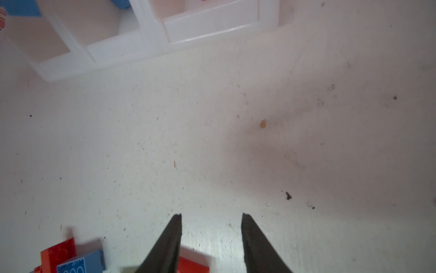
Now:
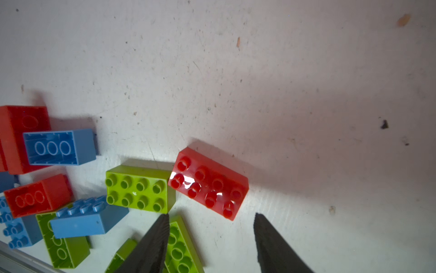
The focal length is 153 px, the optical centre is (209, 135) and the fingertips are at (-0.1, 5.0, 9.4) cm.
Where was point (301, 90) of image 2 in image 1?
[221, 185]
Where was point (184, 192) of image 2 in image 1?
out of view
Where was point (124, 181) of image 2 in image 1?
out of view
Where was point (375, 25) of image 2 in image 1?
[248, 131]
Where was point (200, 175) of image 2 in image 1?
out of view
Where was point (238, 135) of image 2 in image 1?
[192, 230]
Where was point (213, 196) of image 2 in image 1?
out of view
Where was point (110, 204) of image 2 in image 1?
out of view
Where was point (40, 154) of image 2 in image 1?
out of view
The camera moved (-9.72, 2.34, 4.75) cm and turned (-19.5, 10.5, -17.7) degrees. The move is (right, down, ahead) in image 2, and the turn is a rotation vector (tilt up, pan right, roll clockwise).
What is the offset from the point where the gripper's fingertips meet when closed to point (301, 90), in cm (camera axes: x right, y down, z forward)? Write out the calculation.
Same point in image 1: (221, 185)
Lens distortion: small
Corrected for the turn = (221, 185) rotated by (19.5, -10.5, 17.7) degrees = (186, 129)
Parallax in x = 186 - 301 = -115 px
Pixels from centre = 186 - 209 = -23 px
Depth = (focal length × move right - pixels from centre × move ahead) / parallax = (153 × (-9.72) - (-23) × 4.75) / (-115) = (-1487.16 - (-109.25)) / (-115) = -1377.91 / (-115) = 12.0 cm
Right of the camera ≈ 7.2 cm
Down from the camera ≈ -3.3 cm
From the fingertips = (right, down, depth) - fingertips = (7.2, -3.3, 12.0) - (-0.1, 5.0, 9.4) = (7.3, -8.3, 2.6) cm
Would closing now pinch that exact spot? no
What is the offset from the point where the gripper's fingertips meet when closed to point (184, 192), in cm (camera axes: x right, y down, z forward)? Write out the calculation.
Same point in image 1: out of view, so can't triangulate
Estimated depth ≈ 13.1 cm
Right of the camera ≈ -2.1 cm
Down from the camera ≈ 4.5 cm
From the fingertips = (right, down, depth) - fingertips = (-2.1, 4.5, 13.1) - (-0.1, 5.0, 9.4) = (-2.0, -0.5, 3.7) cm
Would closing now pinch that exact spot? no
